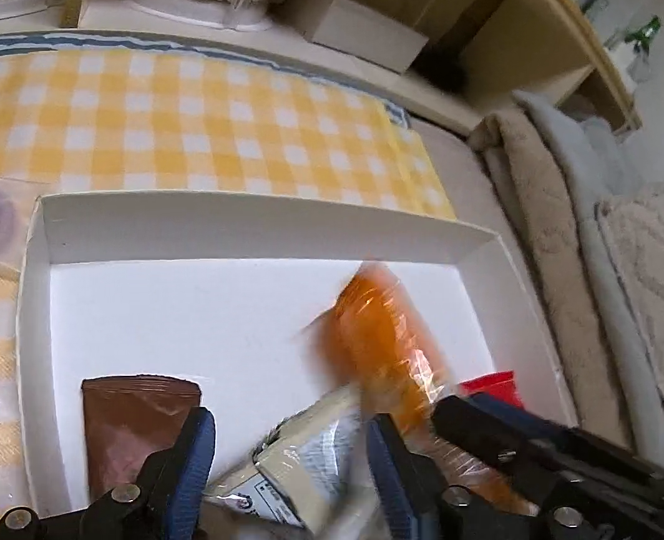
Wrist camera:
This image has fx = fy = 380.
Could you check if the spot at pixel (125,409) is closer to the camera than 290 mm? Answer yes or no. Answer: Yes.
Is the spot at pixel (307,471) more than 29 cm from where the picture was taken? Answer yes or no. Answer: No.
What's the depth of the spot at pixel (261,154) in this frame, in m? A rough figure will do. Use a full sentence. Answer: The distance from the camera to the spot at pixel (261,154) is 0.27 m.
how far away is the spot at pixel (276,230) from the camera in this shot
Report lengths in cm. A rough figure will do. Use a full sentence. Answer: The camera is separated from the spot at pixel (276,230) by 21 cm.
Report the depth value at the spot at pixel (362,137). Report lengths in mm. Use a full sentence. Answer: The spot at pixel (362,137) lies at roughly 336 mm from the camera.
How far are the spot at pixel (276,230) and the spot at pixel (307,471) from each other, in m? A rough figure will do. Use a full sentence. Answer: The vector from the spot at pixel (276,230) to the spot at pixel (307,471) has a length of 0.12 m.
